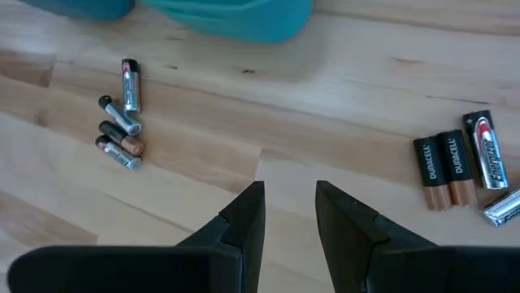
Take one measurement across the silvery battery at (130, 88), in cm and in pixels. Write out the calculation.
True size ≈ 5.1 cm
Opposite edges: (129, 58), (131, 111)
Apparent size = √((131 - 129)² + (111 - 58)²) = 53 px
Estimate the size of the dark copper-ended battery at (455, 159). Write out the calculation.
True size ≈ 4.7 cm
Opposite edges: (449, 132), (465, 205)
Apparent size = √((465 - 449)² + (205 - 132)²) = 75 px
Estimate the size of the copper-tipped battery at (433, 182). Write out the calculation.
True size ≈ 4.8 cm
Opposite edges: (424, 137), (440, 210)
Apparent size = √((440 - 424)² + (210 - 137)²) = 75 px
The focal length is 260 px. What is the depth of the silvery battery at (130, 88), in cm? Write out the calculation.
Distance from the camera = focal length · true size / apparent size = 260 · 5.1 / 53 = 25.0 cm
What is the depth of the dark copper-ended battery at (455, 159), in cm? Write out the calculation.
Distance from the camera = focal length · true size / apparent size = 260 · 4.7 / 75 = 16.3 cm
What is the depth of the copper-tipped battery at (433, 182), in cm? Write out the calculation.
Distance from the camera = focal length · true size / apparent size = 260 · 4.8 / 75 = 16.6 cm
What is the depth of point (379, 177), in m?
0.19
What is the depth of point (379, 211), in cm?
18.9
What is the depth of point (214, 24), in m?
0.18
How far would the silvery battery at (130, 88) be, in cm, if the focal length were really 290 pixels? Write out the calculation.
Distance from the camera = focal length · true size / apparent size = 290 · 5.1 / 53 = 27.9 cm
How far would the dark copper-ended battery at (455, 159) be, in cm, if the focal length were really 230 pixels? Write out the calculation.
Distance from the camera = focal length · true size / apparent size = 230 · 4.7 / 75 = 14.4 cm
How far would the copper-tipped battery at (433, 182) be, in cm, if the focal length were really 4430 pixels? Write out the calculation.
Distance from the camera = focal length · true size / apparent size = 4430 · 4.8 / 75 = 283.5 cm
